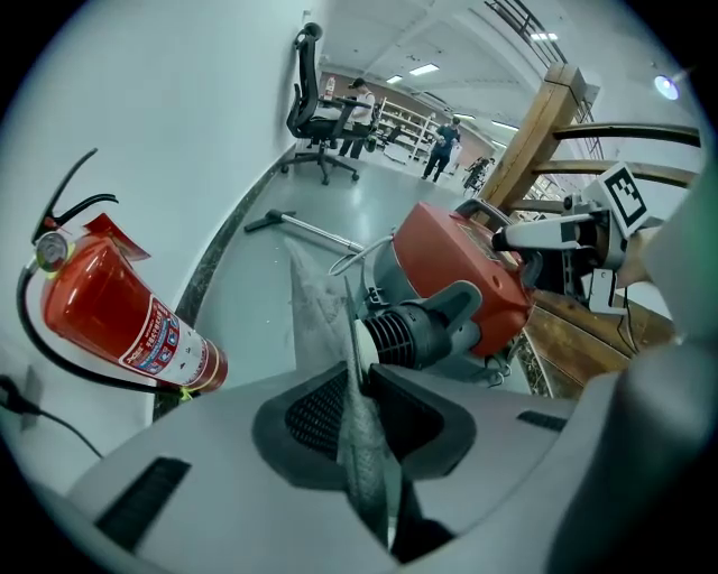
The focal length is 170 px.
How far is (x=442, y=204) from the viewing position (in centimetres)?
178.2

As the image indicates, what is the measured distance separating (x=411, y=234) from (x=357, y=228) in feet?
2.54

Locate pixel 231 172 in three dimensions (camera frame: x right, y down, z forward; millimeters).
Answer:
(-509, -450, 508)

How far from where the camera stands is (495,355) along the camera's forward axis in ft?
0.57

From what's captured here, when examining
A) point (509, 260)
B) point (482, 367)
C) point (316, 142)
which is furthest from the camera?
point (316, 142)

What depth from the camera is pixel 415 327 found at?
0.13m

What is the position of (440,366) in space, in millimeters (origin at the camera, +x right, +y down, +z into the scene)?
(92, 92, 168)

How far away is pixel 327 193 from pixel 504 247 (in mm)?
1181

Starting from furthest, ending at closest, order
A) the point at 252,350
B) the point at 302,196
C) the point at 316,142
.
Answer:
the point at 316,142, the point at 302,196, the point at 252,350

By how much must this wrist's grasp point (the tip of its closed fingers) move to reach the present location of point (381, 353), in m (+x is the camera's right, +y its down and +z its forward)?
(0.009, -0.002, 0.008)

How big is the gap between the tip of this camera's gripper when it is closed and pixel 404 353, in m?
0.03

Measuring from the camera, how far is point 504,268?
0.15 metres

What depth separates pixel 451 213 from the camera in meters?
0.20

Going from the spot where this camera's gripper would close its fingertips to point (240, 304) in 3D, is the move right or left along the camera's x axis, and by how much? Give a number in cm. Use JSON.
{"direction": "left", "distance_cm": 37.9}

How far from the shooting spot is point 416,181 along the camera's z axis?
2161mm

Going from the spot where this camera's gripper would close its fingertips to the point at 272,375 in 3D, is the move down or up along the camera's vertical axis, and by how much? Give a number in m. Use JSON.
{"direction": "down", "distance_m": 0.185}

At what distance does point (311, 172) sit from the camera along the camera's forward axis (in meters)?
1.30

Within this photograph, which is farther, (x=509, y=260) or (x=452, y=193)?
(x=452, y=193)

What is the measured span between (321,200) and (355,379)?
1.13 meters

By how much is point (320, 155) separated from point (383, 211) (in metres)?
0.76

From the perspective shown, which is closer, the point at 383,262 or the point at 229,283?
the point at 383,262

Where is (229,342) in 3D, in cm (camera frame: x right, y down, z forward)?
(-36.2, 16.4, 39.3)

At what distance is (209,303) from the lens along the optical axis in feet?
1.42

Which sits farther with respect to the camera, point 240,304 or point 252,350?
point 240,304

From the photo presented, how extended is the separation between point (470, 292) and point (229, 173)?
828 millimetres

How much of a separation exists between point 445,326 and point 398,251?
0.350ft

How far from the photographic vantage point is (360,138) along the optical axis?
1.06m
